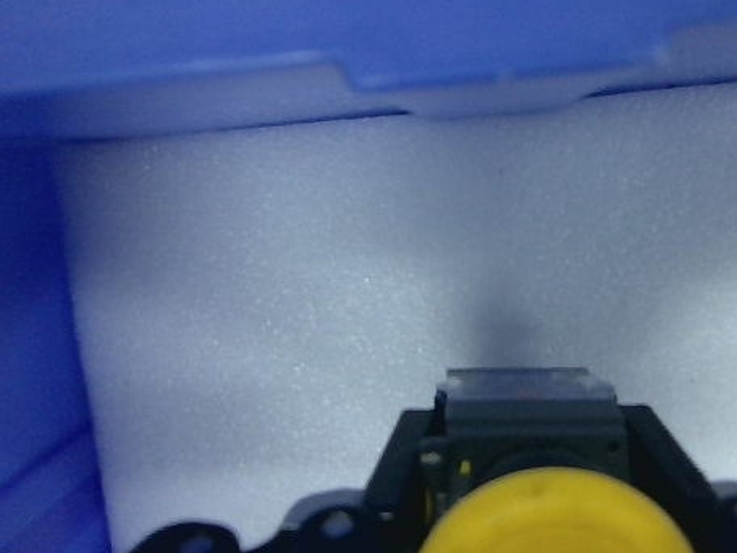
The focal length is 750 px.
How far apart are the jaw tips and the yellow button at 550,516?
4.9 cm

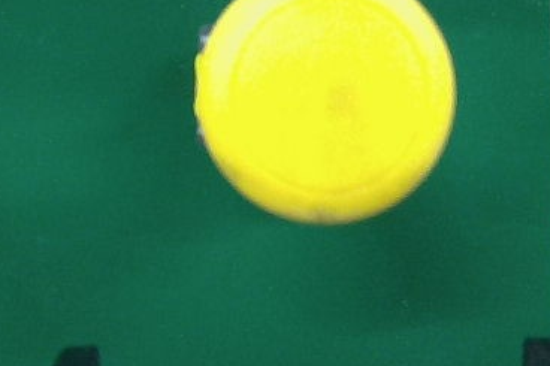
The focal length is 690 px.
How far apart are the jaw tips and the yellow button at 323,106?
6.3 cm

